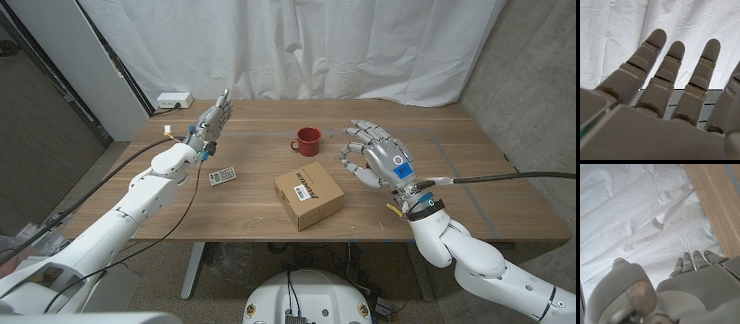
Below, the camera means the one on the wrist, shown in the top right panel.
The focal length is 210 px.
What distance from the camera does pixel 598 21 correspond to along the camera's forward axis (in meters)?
0.769

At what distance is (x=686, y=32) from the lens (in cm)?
87.5

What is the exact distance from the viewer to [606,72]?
91.4 centimetres

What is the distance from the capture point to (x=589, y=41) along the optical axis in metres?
0.809

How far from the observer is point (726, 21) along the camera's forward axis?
891 millimetres

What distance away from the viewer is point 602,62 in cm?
88.1

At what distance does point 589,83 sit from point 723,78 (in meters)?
0.657

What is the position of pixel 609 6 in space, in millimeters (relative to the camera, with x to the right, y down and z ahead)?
(-155, -227, 746)

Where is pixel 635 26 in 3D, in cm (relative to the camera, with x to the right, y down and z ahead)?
(-8.2, -18.3, 81.7)

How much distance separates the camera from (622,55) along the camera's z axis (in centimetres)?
88.3

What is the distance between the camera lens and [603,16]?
76.3cm

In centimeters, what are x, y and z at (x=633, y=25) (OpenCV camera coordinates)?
(-8.8, -18.8, 81.2)

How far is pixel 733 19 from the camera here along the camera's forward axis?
895 millimetres
